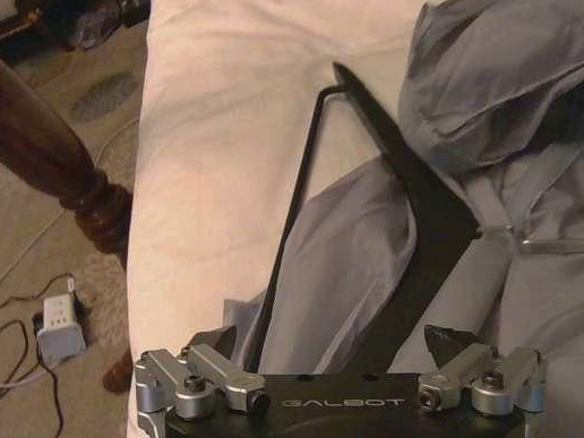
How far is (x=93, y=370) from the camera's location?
113.9 cm

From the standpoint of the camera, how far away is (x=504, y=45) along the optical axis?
0.963 ft

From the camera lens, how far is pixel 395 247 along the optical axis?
27.4cm

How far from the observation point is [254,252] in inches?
13.32

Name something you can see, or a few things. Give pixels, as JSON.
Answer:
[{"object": "black clothes hanger", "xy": [435, 212]}]

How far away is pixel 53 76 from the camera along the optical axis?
2.55 meters

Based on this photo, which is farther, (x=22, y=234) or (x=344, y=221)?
(x=22, y=234)

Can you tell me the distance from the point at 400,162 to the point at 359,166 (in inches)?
1.23

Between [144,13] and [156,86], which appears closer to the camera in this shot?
[156,86]

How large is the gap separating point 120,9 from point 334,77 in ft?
8.76

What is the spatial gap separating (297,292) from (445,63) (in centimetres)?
18.3

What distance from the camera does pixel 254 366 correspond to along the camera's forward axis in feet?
0.87

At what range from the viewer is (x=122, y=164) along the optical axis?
1.74 m

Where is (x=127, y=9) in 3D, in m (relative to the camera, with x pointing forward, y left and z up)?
(2.604, 0.940, 1.196)

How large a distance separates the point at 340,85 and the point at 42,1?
9.176 feet

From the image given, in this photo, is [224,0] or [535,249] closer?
[535,249]

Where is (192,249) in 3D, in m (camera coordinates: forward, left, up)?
(0.365, 0.080, -0.025)

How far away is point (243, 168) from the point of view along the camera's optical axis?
0.41m
